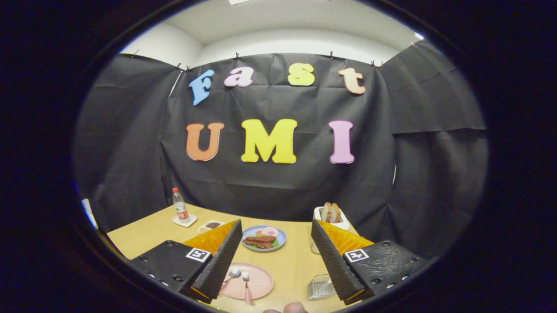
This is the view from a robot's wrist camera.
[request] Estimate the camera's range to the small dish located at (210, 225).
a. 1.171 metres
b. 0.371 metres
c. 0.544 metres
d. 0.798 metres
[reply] c
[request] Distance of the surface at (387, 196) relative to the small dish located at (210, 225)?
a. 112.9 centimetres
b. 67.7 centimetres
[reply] a
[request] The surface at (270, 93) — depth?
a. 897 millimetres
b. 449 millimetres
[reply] a
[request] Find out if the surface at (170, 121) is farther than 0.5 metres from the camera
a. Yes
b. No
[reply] a
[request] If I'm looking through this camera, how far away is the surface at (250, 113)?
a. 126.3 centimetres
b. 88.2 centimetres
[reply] b
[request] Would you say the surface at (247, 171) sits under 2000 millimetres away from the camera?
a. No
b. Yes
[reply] b
